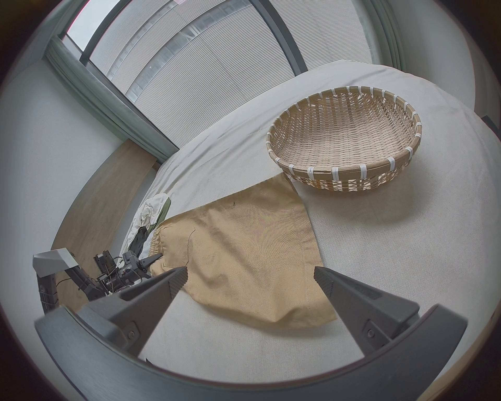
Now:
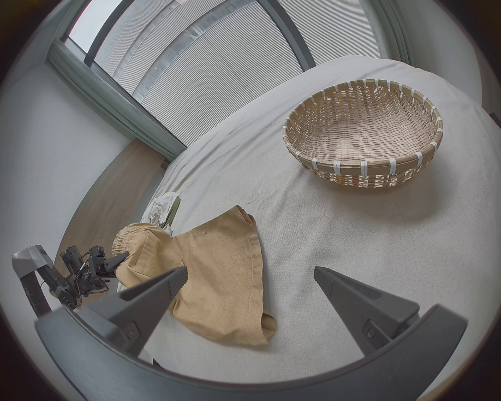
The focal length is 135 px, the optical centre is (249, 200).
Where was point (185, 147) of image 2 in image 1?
[177, 149]
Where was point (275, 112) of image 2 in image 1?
[264, 116]
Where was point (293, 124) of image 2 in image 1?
[278, 130]
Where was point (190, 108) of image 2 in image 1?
[182, 110]
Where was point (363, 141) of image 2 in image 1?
[345, 147]
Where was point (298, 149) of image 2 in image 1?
[280, 154]
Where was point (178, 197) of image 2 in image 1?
[169, 199]
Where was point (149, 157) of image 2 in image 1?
[141, 158]
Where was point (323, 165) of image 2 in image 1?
[299, 171]
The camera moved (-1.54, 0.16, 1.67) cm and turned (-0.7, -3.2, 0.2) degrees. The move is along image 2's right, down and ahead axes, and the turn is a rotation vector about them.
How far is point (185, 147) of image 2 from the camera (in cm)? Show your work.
In image 1: (177, 149)
Lens distortion: too large to triangulate
Estimated depth ≈ 125.3 cm
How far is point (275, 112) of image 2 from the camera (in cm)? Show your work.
In image 1: (264, 116)
Lens distortion: too large to triangulate
Estimated depth ≈ 49.7 cm
